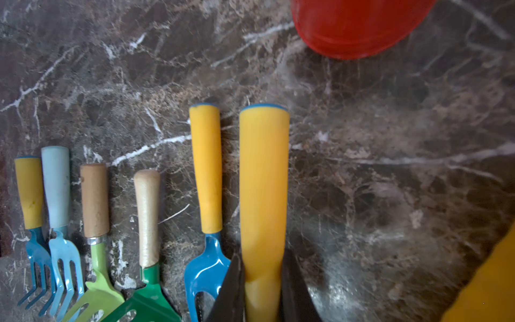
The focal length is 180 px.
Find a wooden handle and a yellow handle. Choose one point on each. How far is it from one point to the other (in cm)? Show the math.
Wooden handle: at (94, 172), depth ≈ 20.6 cm
Yellow handle: at (204, 114), depth ≈ 14.7 cm
Gap across the image ≈ 15.1 cm
Depth gap = 20.6 - 14.7 = 5.9 cm
Total distance = √(gap across the image² + depth gap²) = √(15.1² + 5.9²) = 16.2 cm
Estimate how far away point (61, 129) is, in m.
0.265
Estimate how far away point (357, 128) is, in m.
0.128
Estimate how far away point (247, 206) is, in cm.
7.8
